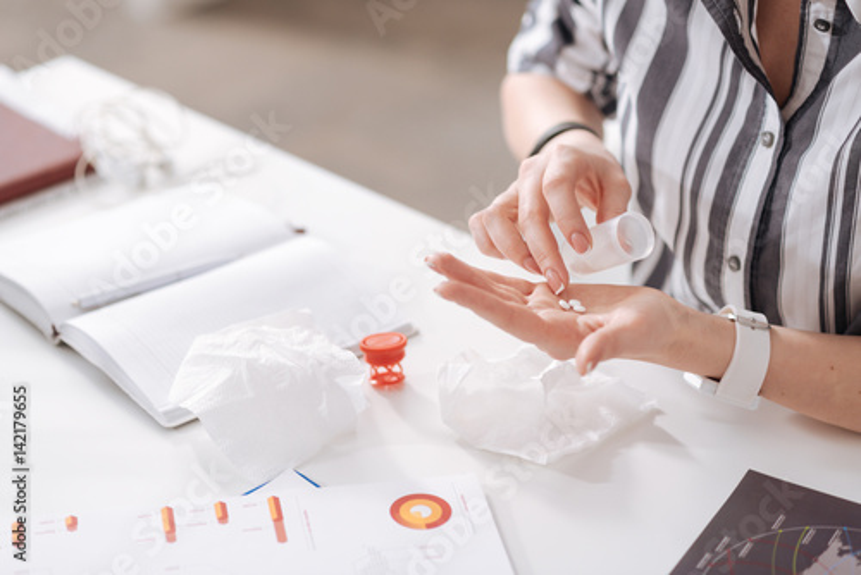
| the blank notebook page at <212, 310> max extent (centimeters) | 19.7 |
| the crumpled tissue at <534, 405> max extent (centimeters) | 13.9 |
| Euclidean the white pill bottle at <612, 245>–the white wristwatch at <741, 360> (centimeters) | 11.2 |
